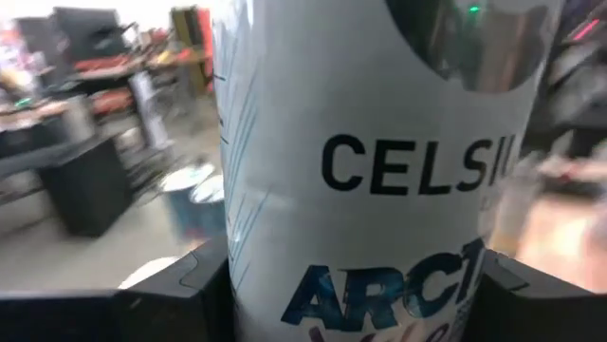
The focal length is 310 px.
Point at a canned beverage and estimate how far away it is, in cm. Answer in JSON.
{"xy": [376, 90], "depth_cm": 4.7}
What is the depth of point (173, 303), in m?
0.046
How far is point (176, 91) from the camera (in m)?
4.310
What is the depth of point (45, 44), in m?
3.246
